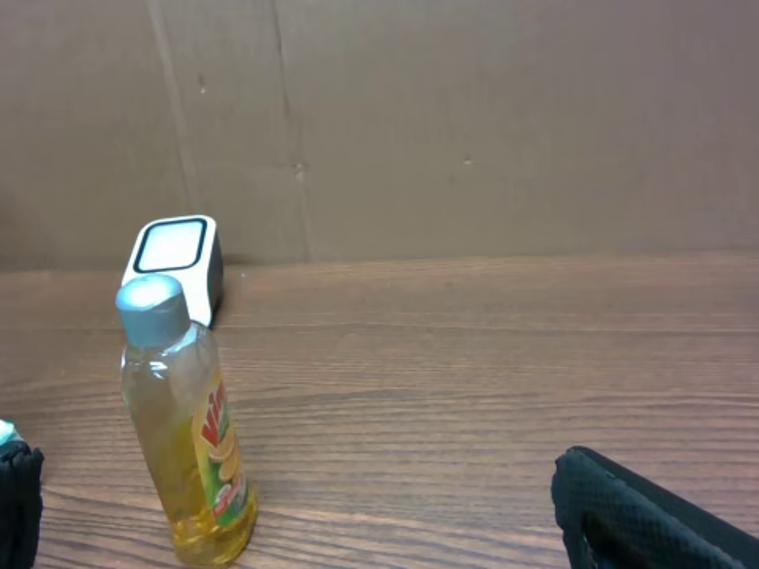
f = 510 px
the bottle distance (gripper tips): 16.1 cm
